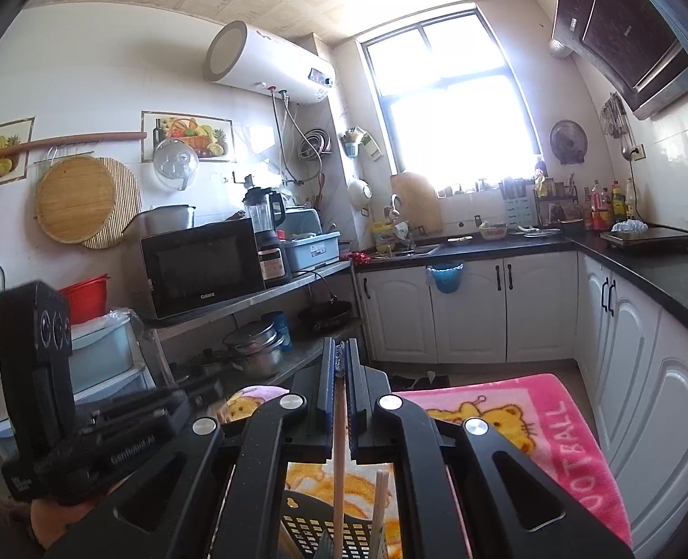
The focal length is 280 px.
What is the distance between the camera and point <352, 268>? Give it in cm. It's about 160.8 centimeters away.
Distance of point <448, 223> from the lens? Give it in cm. The depth is 183.8 centimeters.
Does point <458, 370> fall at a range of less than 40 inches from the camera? No.
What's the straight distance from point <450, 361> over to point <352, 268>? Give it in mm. Looks like 792 millimeters.
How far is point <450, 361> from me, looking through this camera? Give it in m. Depth: 1.482 meters.
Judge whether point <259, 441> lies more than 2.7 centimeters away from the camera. Yes.
